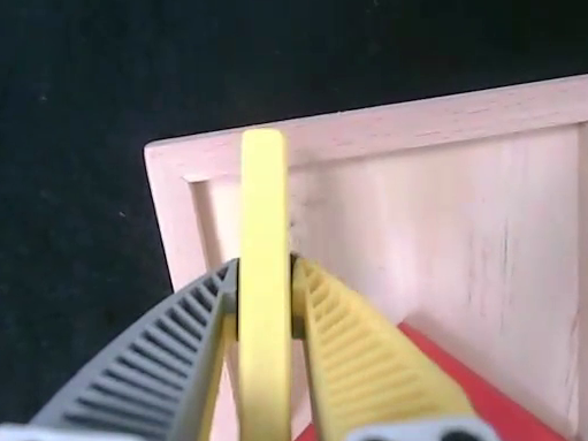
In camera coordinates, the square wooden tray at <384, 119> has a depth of 13.6 cm.
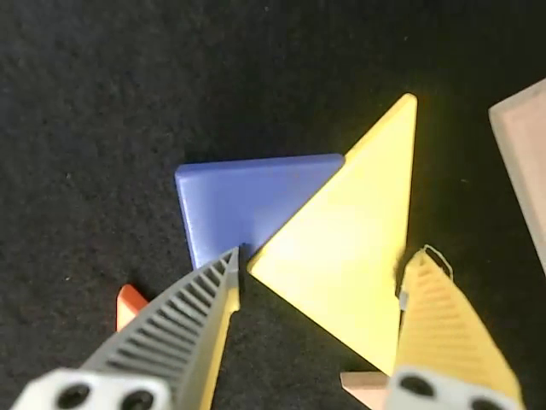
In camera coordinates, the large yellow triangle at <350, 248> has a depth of 12.0 cm.
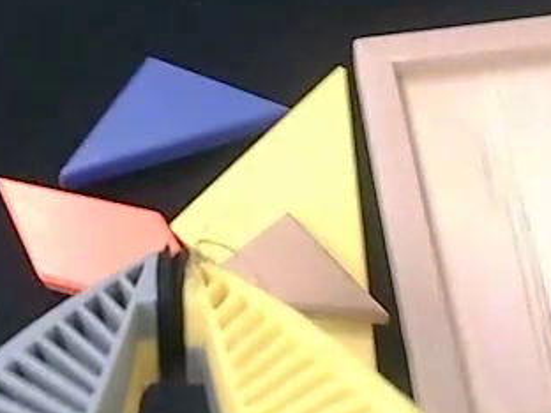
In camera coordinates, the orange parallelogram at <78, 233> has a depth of 21.0 cm.
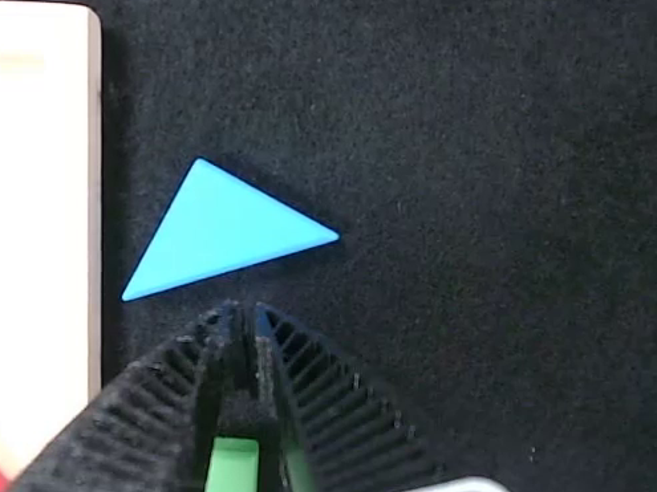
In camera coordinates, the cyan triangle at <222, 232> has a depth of 12.5 cm.
